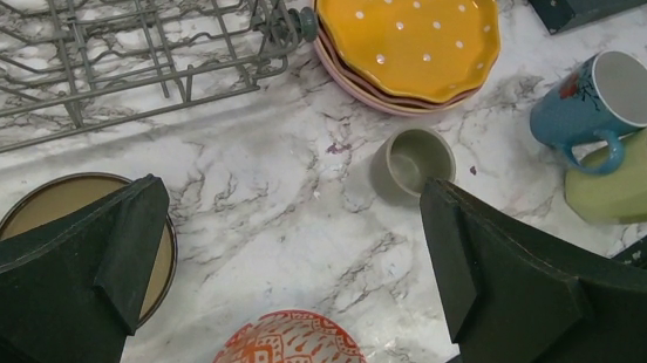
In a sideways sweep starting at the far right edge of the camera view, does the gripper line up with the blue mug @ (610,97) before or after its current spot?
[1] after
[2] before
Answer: 2
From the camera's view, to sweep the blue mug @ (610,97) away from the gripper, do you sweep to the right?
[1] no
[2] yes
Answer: 2
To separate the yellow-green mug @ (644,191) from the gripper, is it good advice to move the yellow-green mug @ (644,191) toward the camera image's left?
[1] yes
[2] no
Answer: 2
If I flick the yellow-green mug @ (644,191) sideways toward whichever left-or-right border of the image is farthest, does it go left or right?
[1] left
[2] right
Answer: 1
